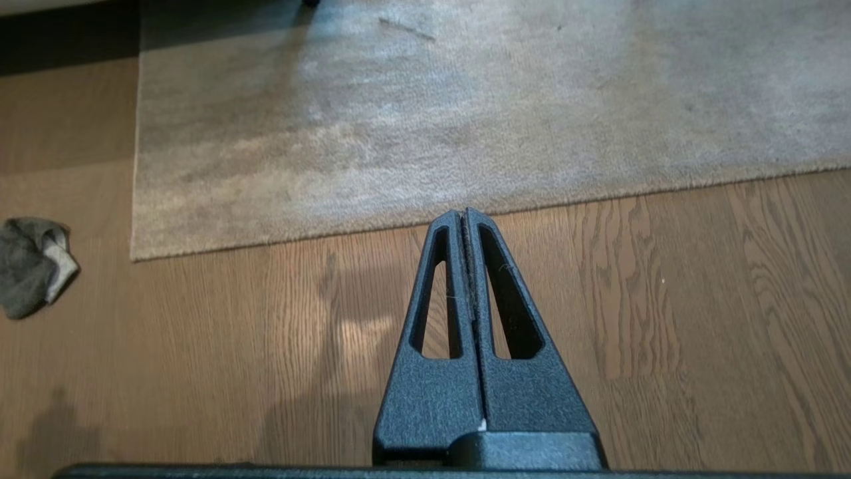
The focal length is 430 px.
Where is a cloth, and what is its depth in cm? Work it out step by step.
Location: (40, 267)
Edges: (39, 218), (39, 308)
Span in the image = 308 − 218 = 90 px
Actual span ≈ 15.3 cm
Distance = focal length × actual span ÷ span in the image = 430 × 15.3 ÷ 90 = 73.1 cm
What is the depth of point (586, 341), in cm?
63.7
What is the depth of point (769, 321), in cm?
63.2
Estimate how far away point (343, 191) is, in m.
0.718
